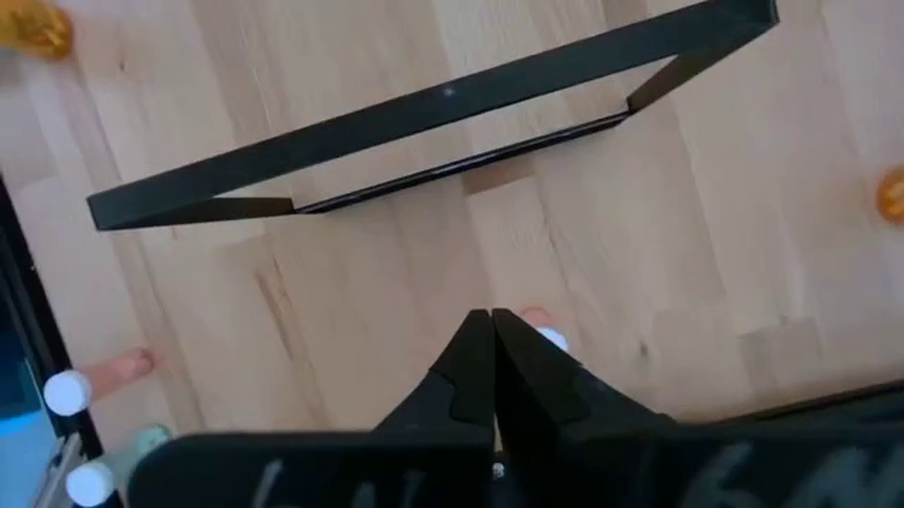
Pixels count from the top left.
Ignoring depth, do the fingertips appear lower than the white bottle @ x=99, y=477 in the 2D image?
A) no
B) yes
A
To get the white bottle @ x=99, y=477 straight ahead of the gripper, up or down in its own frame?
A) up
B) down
B
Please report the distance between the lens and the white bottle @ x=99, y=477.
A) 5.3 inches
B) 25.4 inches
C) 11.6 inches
C
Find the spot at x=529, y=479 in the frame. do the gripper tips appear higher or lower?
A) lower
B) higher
B
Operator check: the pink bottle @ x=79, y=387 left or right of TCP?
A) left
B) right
A
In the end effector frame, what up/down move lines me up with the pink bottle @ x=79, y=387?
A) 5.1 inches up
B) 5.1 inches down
B
